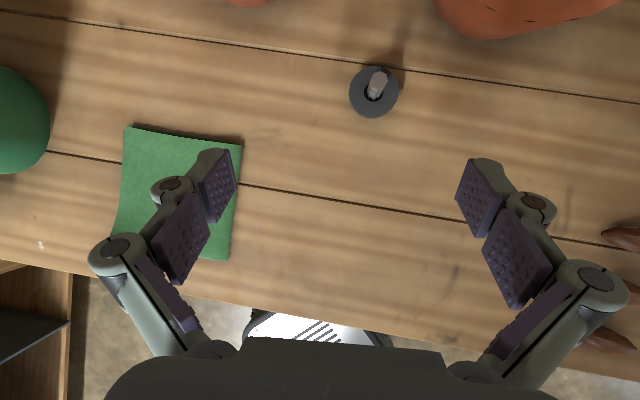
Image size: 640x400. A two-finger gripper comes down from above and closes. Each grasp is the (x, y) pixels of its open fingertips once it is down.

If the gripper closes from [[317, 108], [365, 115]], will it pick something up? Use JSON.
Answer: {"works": false, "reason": "finger_hits_object"}

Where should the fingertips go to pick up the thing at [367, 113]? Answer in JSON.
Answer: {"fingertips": [[337, 95], [416, 92]]}

